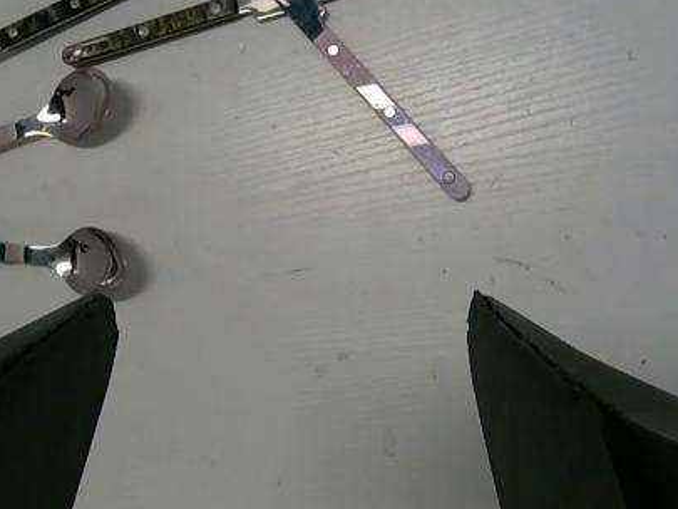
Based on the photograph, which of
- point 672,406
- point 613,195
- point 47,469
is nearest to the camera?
point 672,406

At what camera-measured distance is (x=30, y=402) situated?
0.343 feet

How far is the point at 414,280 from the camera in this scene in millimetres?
346

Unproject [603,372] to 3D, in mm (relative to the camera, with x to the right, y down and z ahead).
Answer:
(40, 18, 102)

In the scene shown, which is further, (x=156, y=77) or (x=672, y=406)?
(x=156, y=77)

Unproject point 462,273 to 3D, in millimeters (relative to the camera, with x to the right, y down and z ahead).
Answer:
(63, 10, 339)

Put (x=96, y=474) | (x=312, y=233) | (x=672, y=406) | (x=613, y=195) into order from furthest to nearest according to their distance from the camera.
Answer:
1. (x=96, y=474)
2. (x=312, y=233)
3. (x=613, y=195)
4. (x=672, y=406)

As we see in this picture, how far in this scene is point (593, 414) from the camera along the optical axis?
86mm

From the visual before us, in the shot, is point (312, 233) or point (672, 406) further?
point (312, 233)

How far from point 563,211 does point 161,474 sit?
10.63 inches

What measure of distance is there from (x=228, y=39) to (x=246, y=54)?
0.015 m

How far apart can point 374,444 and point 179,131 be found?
20.7 centimetres

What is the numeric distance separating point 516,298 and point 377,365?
0.080 metres

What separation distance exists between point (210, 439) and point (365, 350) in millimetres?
107

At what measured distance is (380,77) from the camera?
1.138 ft

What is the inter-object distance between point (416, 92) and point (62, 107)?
20.4 cm

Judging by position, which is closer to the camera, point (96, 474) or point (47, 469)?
point (47, 469)

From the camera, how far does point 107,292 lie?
389 mm

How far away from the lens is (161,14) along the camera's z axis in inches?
14.90

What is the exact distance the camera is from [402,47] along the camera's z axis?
0.344 metres

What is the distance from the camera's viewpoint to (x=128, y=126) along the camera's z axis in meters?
0.386

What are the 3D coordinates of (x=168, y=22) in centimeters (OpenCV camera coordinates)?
(-9.8, -13.4, 37.0)

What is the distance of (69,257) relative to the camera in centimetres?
38.2
